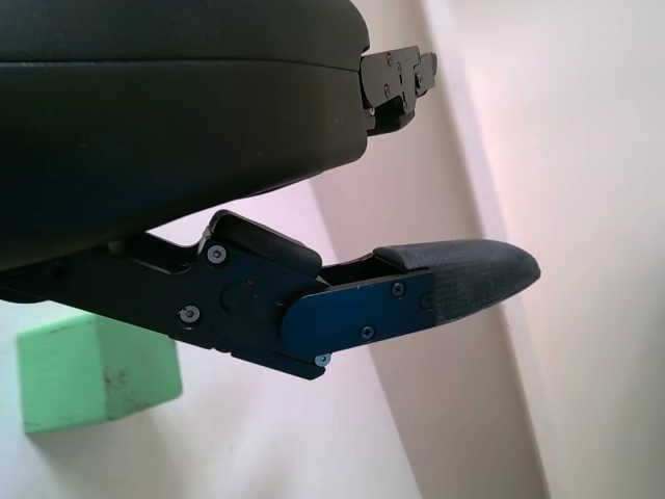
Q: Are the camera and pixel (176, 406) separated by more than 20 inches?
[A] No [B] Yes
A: A
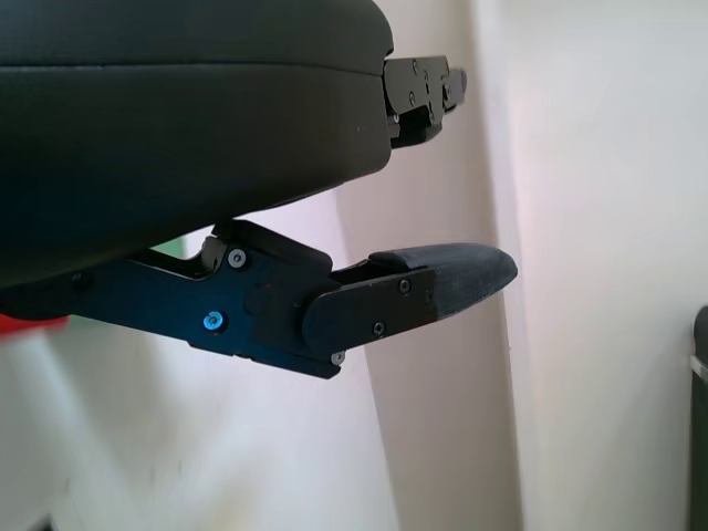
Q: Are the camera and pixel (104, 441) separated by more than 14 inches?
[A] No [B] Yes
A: A
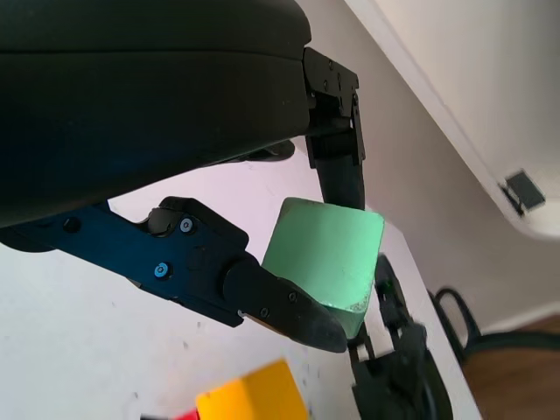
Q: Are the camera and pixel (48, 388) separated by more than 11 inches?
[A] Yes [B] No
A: B
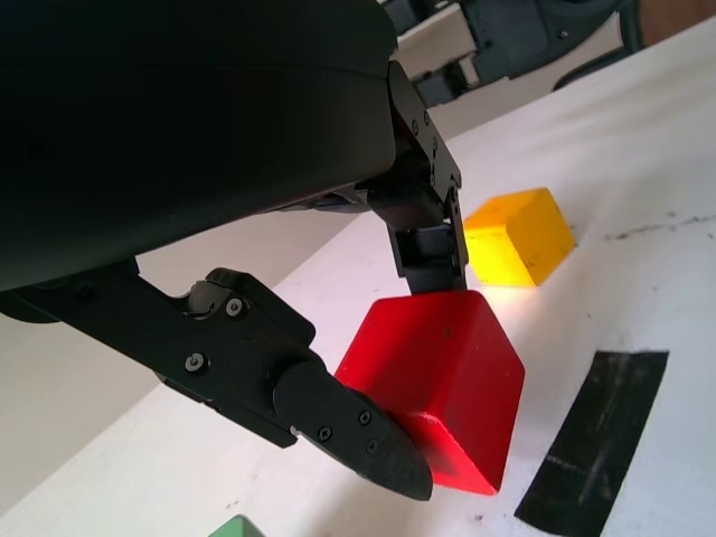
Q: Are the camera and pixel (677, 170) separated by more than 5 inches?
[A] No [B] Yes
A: B
